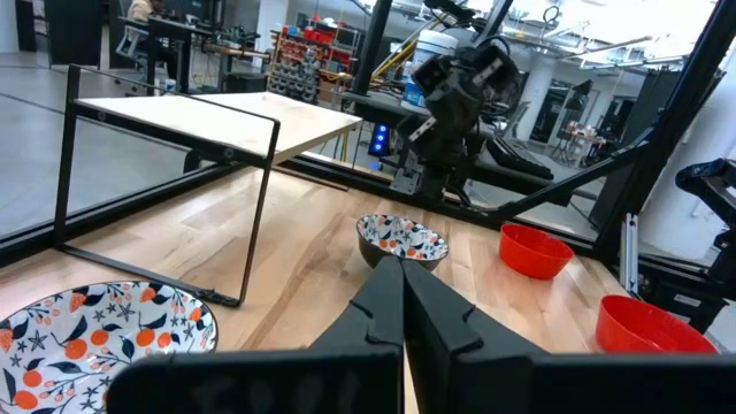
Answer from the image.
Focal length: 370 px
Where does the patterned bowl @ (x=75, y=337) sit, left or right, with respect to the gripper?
Left.
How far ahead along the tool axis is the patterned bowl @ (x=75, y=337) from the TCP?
About 138 mm.
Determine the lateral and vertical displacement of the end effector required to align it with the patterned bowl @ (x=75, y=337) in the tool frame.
Left 241 mm; down 135 mm.
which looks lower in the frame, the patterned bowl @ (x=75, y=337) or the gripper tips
The patterned bowl @ (x=75, y=337).
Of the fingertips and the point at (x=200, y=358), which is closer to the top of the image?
The fingertips.
